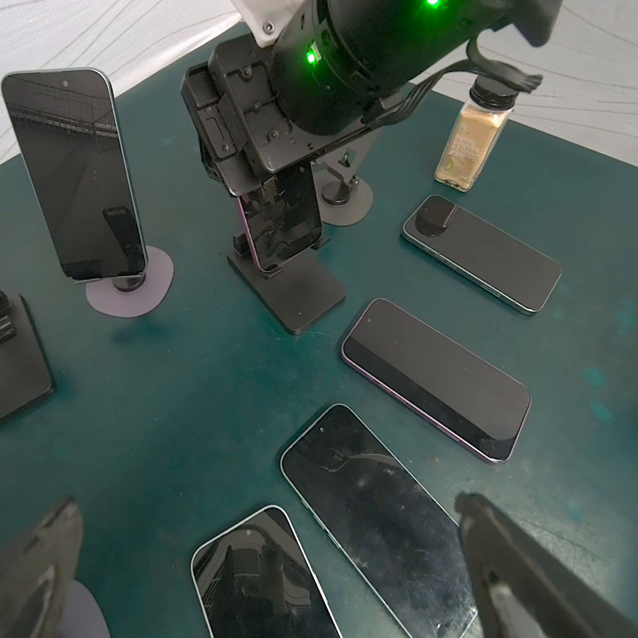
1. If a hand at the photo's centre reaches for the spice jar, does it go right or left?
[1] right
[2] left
[1] right
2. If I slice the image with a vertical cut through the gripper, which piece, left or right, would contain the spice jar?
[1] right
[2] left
[1] right
